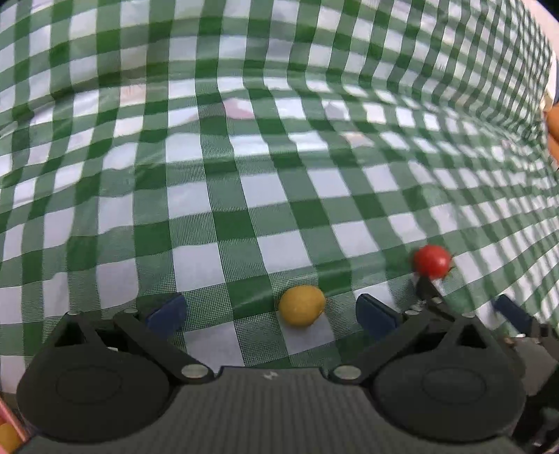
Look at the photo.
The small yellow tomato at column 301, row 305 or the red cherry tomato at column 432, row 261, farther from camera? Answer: The red cherry tomato.
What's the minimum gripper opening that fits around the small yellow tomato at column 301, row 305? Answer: 3.0 centimetres.
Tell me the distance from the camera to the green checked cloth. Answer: 21.6 centimetres.
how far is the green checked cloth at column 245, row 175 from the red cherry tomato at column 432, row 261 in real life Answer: 17.3 centimetres.
